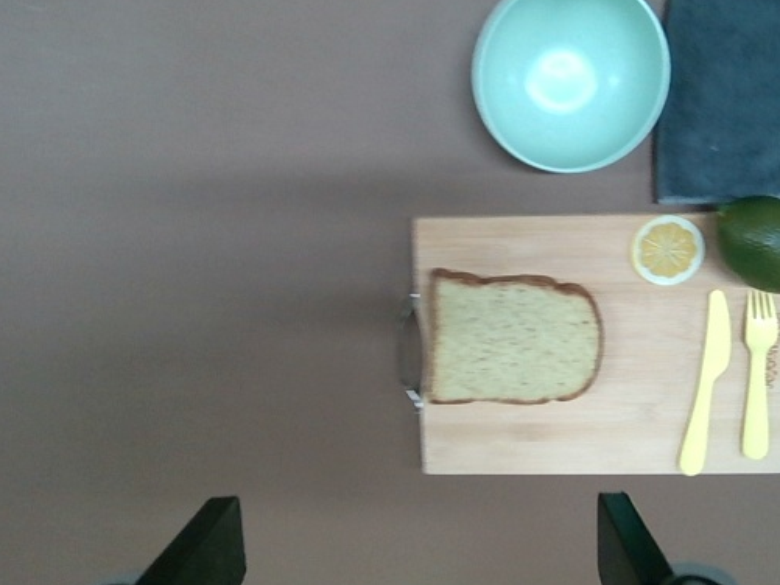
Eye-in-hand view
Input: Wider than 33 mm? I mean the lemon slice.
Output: Yes.
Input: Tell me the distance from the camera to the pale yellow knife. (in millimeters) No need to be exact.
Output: 504
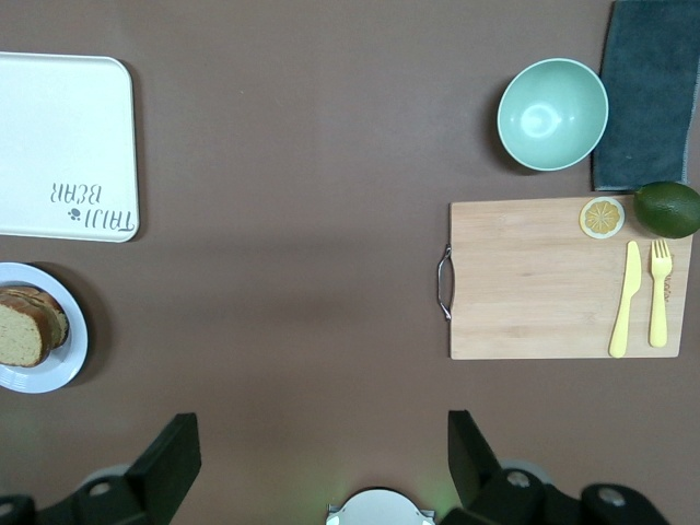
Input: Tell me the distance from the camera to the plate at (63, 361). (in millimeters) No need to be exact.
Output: 679
